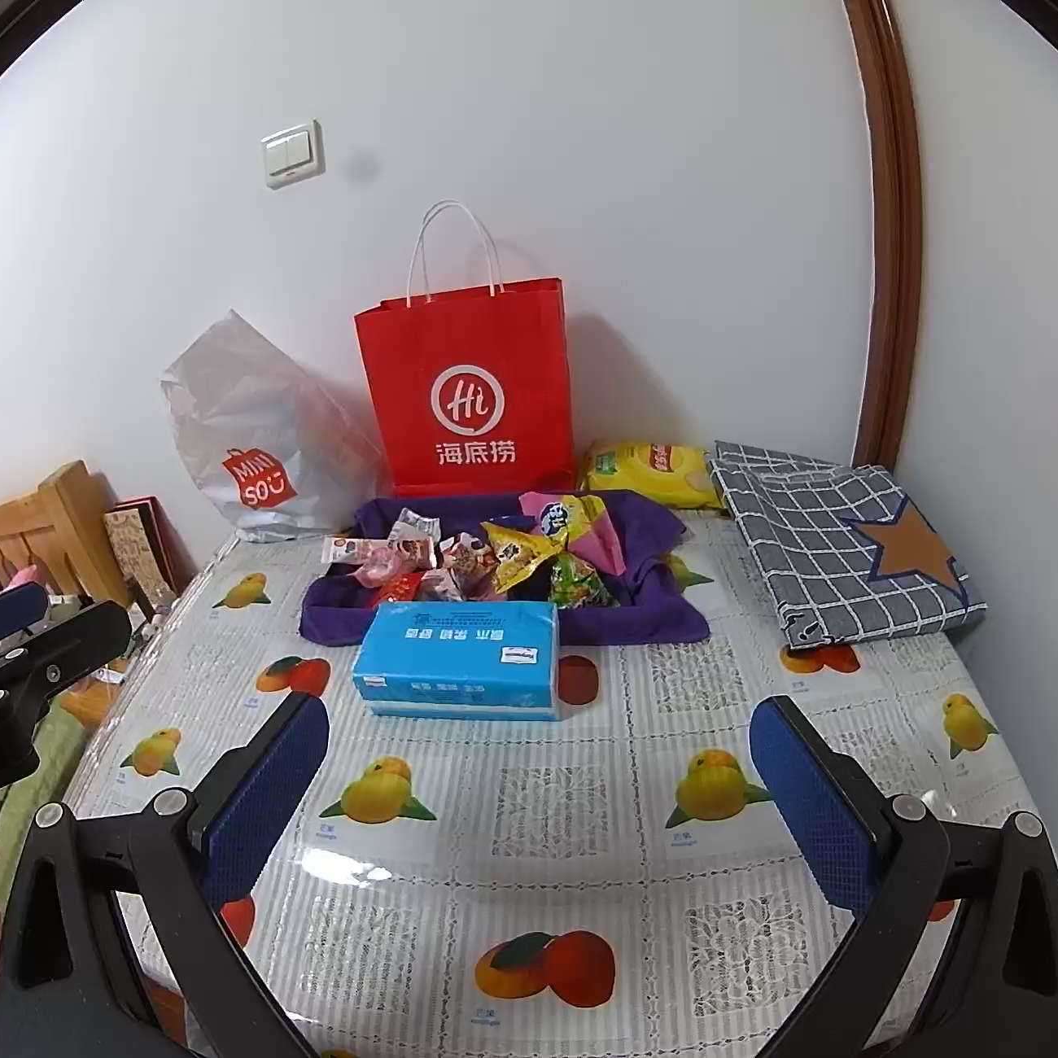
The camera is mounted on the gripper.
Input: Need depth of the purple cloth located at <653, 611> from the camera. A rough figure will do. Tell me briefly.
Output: About 42 centimetres.
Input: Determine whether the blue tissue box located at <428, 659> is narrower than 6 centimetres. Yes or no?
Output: no
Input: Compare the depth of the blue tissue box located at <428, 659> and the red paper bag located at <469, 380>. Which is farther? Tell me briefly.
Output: The red paper bag, it's more distant.
